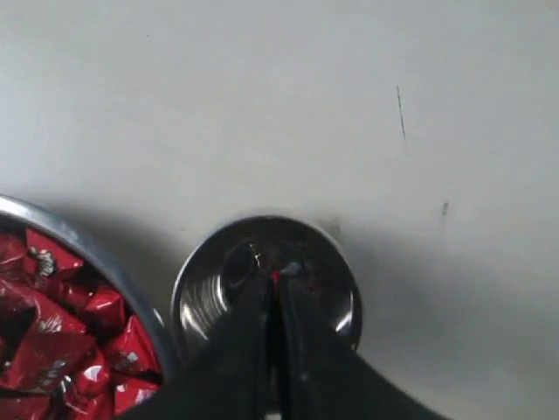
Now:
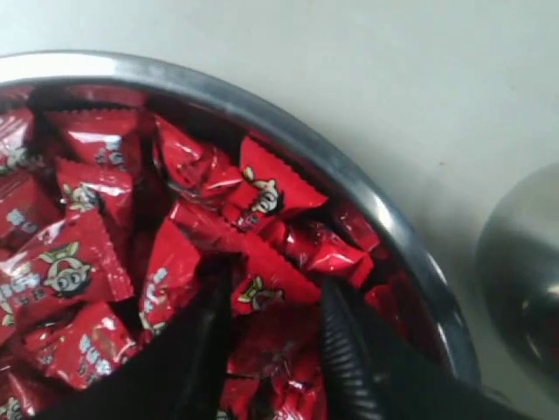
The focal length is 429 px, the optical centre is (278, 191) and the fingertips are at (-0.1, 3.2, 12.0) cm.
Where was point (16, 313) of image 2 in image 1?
out of view
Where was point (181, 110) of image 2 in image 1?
out of view
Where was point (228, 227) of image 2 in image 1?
[28, 289]
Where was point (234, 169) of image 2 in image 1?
[23, 248]
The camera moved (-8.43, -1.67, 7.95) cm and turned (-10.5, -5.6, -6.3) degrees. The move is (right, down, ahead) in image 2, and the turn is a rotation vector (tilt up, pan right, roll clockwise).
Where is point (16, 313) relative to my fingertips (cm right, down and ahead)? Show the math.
Same point in image 1: out of view, so can't triangulate
Depth by eye: about 13.1 cm
Right of the camera = (x - centre x) * depth / focal length = (16 - 278) * 13.1 / 429 = -8.0 cm
Down from the camera = (y - centre y) * depth / focal length = (313 - 191) * 13.1 / 429 = 3.7 cm
Offset = (right, down, depth) - fingertips = (-8.0, 3.7, 13.1) - (-0.1, 3.2, 12.0) = (-7.9, 0.5, 1.1) cm
Would the fingertips close on that exact spot? no
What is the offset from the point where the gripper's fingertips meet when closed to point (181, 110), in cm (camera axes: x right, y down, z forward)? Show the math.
Same point in image 1: out of view, so can't triangulate
Depth by eye: about 12.5 cm
Right of the camera = (x - centre x) * depth / focal length = (181 - 278) * 12.5 / 429 = -2.8 cm
Down from the camera = (y - centre y) * depth / focal length = (110 - 191) * 12.5 / 429 = -2.4 cm
Offset = (right, down, depth) - fingertips = (-2.8, -2.4, 12.5) - (-0.1, 3.2, 12.0) = (-2.7, -5.6, 0.5) cm
Would the fingertips close on that exact spot? no
